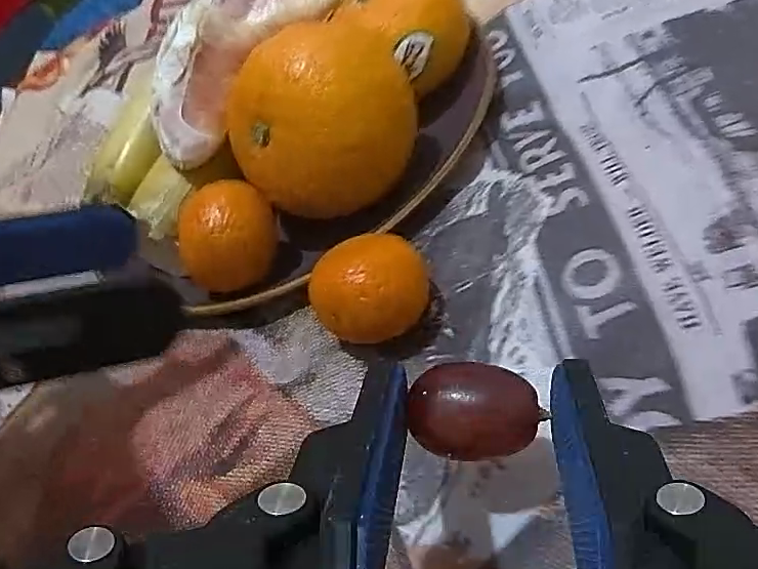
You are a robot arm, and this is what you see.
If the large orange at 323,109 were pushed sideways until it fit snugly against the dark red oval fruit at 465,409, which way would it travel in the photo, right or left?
Right

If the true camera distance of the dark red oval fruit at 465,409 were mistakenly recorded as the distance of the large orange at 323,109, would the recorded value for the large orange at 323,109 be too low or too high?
Too low

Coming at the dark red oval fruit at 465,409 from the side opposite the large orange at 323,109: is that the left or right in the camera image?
Right

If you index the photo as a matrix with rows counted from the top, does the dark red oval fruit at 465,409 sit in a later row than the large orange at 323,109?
Yes

